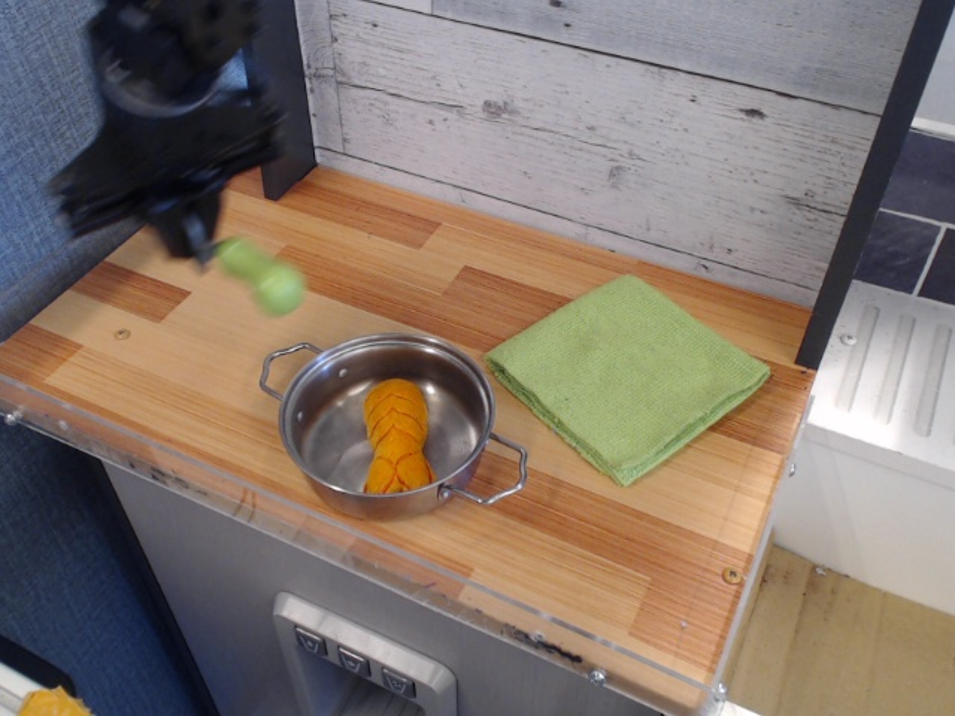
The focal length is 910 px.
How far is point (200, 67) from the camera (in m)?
0.332
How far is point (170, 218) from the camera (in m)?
0.396
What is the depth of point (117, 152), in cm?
37.3
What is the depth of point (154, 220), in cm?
38.9
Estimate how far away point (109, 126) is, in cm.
37.8
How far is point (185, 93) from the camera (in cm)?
33.8
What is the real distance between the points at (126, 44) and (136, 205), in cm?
8.5
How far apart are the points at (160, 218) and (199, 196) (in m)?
0.020
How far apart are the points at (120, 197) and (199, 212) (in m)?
0.038
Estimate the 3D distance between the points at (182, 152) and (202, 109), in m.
0.023
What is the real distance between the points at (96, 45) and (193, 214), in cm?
9.4
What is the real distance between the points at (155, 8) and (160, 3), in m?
0.003
